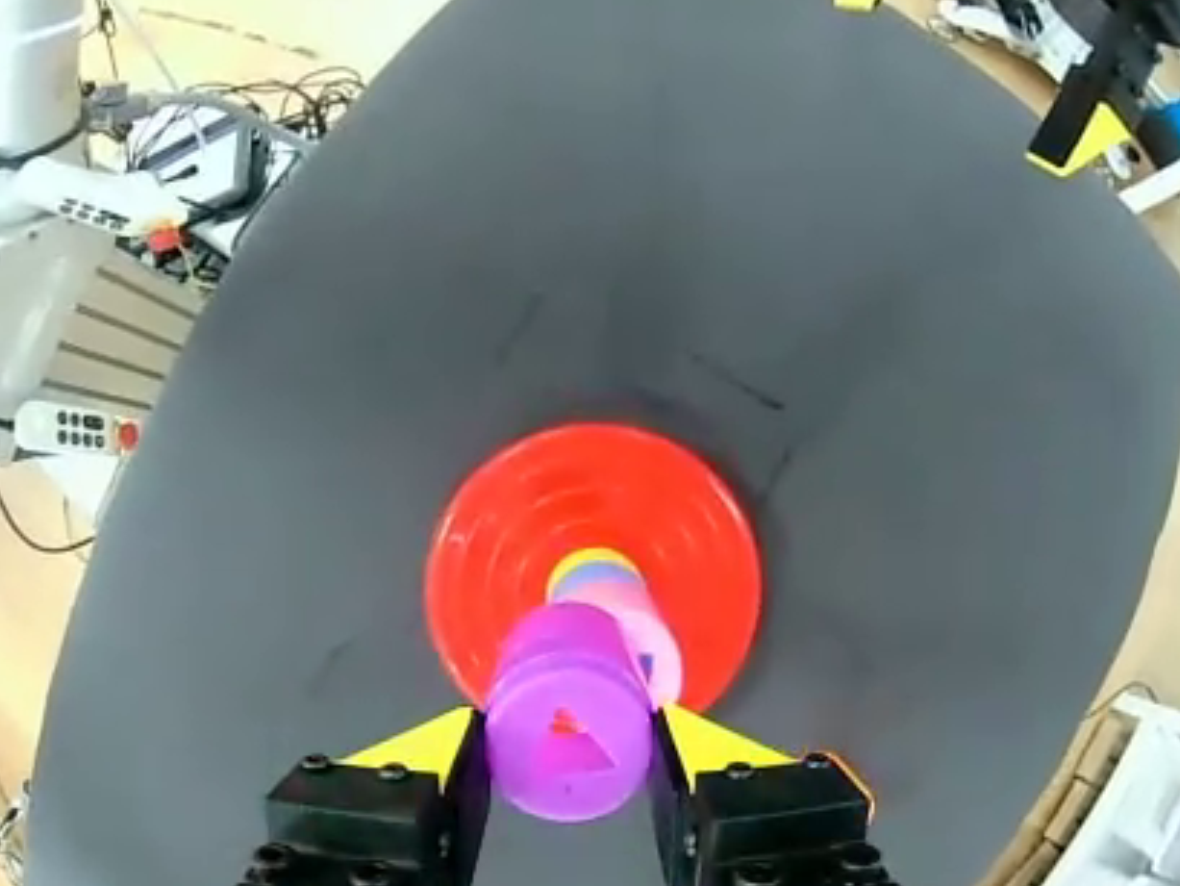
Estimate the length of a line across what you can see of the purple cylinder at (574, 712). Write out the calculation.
Actual size ≈ 3.0 cm
Opposite edges: (486, 712), (650, 712)
Size in pixels = 650 - 486 = 164 px
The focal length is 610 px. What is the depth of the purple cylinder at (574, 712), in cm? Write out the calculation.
Depth = focal length · actual size / size in pixels = 610 · 3.0 / 164 = 11.2 cm
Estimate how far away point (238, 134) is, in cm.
68.1
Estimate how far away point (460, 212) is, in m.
0.31
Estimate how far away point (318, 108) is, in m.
1.02
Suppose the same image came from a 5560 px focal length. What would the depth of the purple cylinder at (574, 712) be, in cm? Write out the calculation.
Depth = focal length · actual size / size in pixels = 5560 · 3.0 / 164 = 101.7 cm
